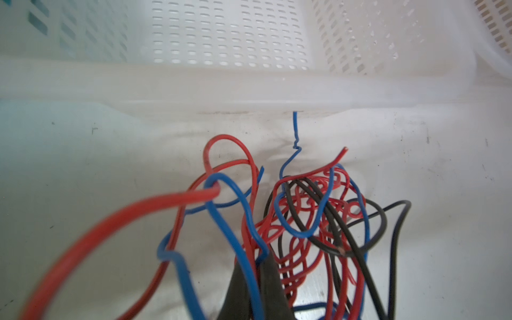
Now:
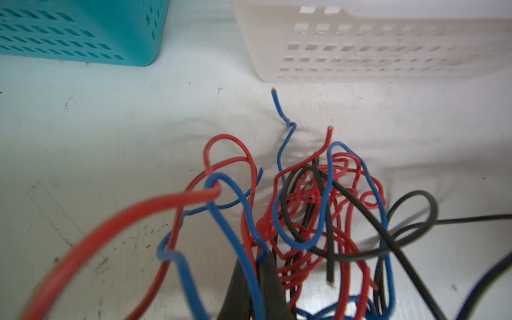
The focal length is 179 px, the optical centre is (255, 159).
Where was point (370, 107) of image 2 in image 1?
[255, 140]
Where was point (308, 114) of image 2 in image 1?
[195, 151]
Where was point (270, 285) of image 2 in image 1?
on the gripper
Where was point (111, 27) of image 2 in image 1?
out of view
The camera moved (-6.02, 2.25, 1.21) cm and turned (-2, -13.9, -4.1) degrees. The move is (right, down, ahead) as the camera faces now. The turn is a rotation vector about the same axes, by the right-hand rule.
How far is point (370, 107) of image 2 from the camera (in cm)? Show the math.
In image 1: (255, 140)
Lens distortion: small
Corrected for the turn = (255, 140) rotated by (2, 13.9, 4.1) degrees = (301, 135)
Parallax in x = 301 - 370 = -69 px
Pixels from centre = 301 - 255 = 46 px
Depth = (focal length × move right - pixels from centre × move ahead) / parallax = (179 × (-6.02) - 46 × 1.21) / (-69) = (-1077.58 - 55.66) / (-69) = -1133.24 / (-69) = 16.4 cm
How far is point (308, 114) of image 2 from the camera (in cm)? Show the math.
In image 1: (195, 151)
Lens distortion: small
Corrected for the turn = (195, 151) rotated by (2, 13.9, 4.1) degrees = (241, 143)
Parallax in x = 241 - 308 = -67 px
Pixels from centre = 241 - 255 = -14 px
Depth = (focal length × move right - pixels from centre × move ahead) / parallax = (179 × (-6.02) - (-14) × 1.21) / (-67) = (-1077.58 - (-16.94)) / (-67) = -1060.64 / (-67) = 15.8 cm
